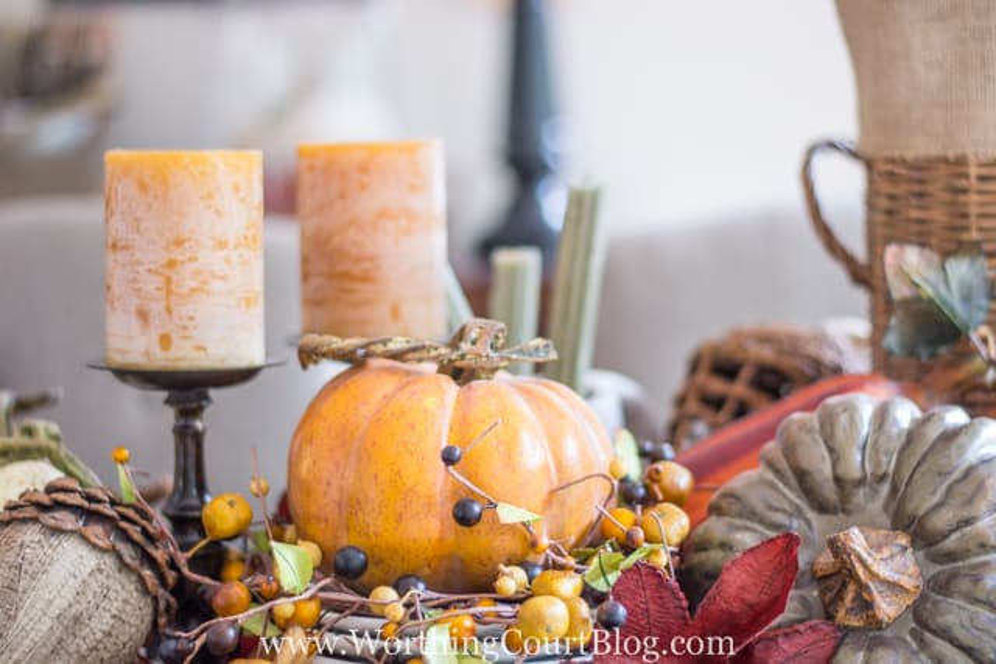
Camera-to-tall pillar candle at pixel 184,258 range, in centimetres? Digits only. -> 96.0
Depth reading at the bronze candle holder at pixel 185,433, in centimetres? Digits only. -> 99.4
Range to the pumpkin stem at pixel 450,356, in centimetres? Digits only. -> 93.4
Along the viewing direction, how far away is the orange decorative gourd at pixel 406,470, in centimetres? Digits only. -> 90.6
